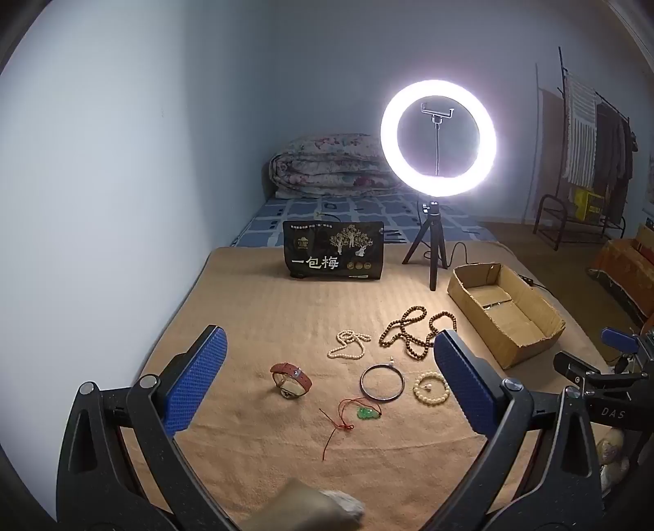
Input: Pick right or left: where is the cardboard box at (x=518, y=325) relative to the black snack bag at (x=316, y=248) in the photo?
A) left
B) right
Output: B) right
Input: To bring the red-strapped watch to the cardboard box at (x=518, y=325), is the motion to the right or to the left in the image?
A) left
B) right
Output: B) right
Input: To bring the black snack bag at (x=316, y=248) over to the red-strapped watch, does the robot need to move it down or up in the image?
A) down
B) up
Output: A) down
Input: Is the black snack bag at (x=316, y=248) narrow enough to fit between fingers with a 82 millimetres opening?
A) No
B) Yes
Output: A) No
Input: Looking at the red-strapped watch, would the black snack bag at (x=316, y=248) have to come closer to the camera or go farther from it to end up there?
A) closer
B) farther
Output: A) closer
